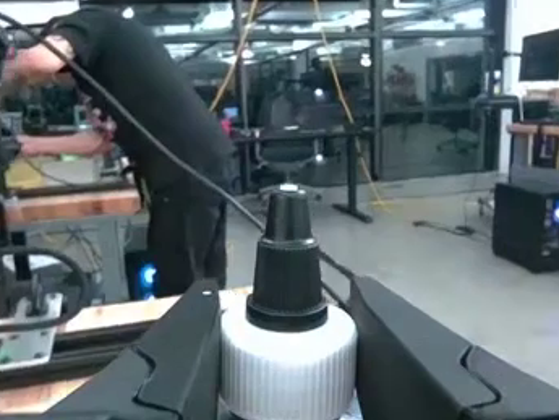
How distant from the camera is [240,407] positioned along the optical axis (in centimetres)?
9.2

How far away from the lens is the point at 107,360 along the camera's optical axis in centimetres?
50.7

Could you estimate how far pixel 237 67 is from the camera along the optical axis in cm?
469.3

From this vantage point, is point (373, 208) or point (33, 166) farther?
point (373, 208)

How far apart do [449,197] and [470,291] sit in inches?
98.53

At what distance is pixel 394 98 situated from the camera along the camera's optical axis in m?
5.270

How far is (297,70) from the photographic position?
16.070ft

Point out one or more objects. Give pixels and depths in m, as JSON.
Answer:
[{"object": "small bottle", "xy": [285, 355], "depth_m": 0.090}]

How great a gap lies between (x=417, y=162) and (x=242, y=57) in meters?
2.097

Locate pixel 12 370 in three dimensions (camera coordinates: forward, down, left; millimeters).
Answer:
(478, 152, 253)

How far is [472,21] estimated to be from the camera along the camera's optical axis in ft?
17.632

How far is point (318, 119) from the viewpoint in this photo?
16.188 ft

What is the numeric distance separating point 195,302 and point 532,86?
14.991 ft

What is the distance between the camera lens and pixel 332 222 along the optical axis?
461.6 cm

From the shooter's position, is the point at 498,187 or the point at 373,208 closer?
the point at 498,187

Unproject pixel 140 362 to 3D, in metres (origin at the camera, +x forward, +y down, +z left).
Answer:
(0.069, 0.020, 0.019)

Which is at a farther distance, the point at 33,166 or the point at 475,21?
the point at 475,21

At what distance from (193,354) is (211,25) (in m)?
4.866
